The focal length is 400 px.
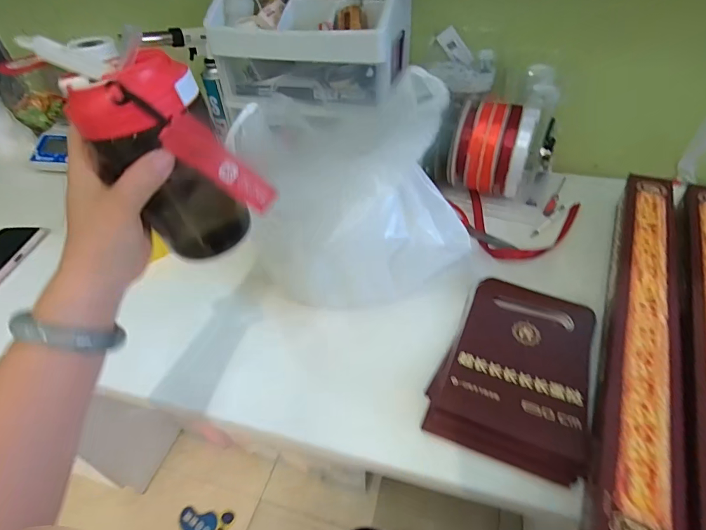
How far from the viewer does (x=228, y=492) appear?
112.0 centimetres

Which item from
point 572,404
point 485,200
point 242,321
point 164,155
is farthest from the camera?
point 485,200

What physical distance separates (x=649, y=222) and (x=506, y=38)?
1.300 feet

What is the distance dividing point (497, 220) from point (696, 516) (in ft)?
1.445

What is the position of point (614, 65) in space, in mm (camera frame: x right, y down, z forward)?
(437, -333, 659)

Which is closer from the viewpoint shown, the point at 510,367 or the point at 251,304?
the point at 510,367

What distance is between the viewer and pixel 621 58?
0.650 meters

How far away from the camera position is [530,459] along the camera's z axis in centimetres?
37.7

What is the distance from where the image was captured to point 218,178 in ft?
0.967

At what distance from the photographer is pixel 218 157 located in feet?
0.965

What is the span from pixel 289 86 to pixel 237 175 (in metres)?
0.383

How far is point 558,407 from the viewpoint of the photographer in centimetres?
40.5

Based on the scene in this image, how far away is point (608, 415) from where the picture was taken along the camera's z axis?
0.362 metres

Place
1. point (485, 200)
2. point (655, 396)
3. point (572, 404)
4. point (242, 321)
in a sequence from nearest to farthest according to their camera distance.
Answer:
point (655, 396) → point (572, 404) → point (242, 321) → point (485, 200)

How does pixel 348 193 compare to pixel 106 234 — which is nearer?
pixel 106 234

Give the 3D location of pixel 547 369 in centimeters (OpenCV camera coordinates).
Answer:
(21.6, 11.5, 44.0)

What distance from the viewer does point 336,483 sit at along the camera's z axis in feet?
3.547

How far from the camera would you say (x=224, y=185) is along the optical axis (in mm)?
299

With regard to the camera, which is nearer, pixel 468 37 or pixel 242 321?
pixel 242 321

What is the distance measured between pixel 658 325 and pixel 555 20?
20.65 inches

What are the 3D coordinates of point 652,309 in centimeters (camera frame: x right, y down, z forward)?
(33.0, 4.9, 43.4)

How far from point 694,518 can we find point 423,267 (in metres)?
0.328

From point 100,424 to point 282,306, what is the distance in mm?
811
